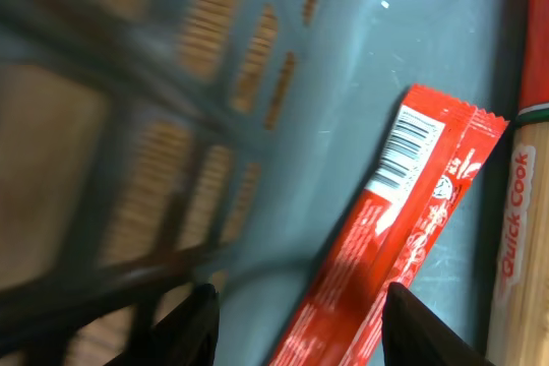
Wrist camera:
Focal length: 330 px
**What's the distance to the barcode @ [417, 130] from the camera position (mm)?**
111 millimeters

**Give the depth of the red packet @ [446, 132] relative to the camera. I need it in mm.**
109 millimeters

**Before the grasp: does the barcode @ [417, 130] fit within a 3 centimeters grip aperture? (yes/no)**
yes

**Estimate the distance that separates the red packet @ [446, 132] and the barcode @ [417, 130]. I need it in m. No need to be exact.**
0.01 meters

